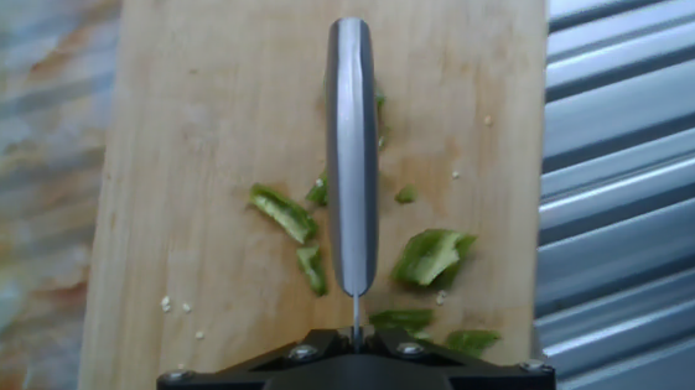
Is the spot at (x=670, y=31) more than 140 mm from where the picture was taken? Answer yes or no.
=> Yes
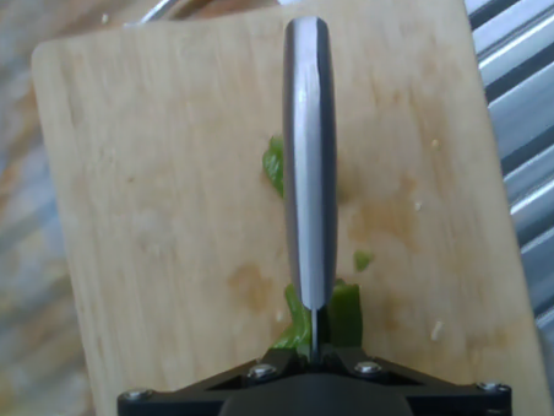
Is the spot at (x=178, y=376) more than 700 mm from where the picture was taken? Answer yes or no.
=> No
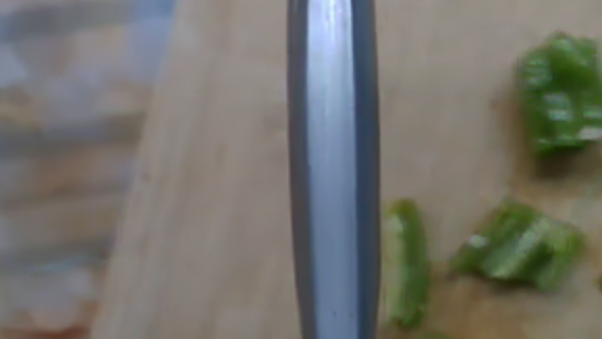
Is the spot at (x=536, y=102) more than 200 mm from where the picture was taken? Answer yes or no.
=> Yes
